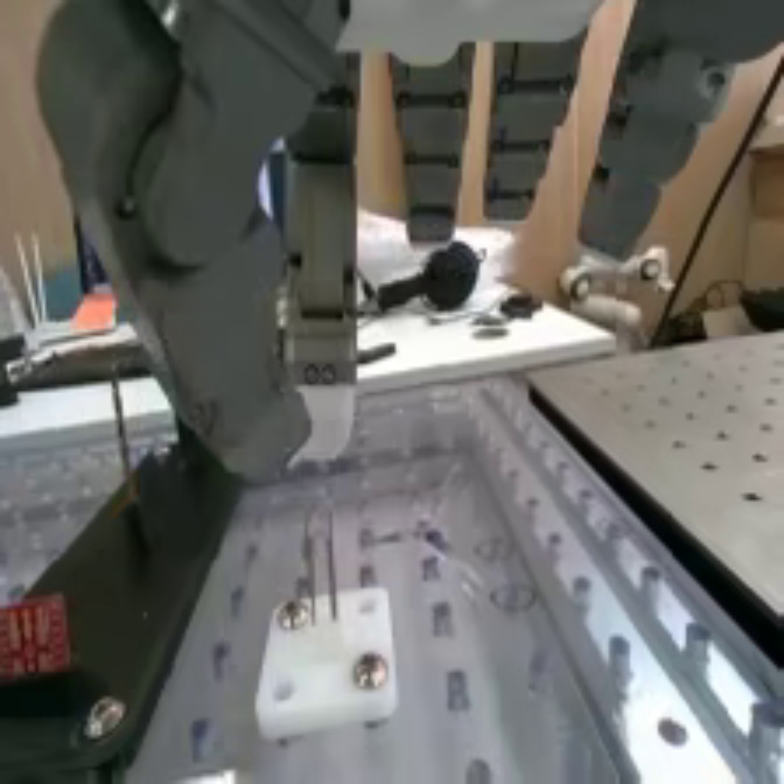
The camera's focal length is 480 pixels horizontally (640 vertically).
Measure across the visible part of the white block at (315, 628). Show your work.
Physical size: about 3.8 cm
Edges: (271, 632), (389, 623)
Size in the image = sqrt((389 - 271)^2 + (632 - 623)^2) = 118 px
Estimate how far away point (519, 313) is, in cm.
83.4
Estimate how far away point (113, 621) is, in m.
0.168
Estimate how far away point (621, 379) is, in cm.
33.6
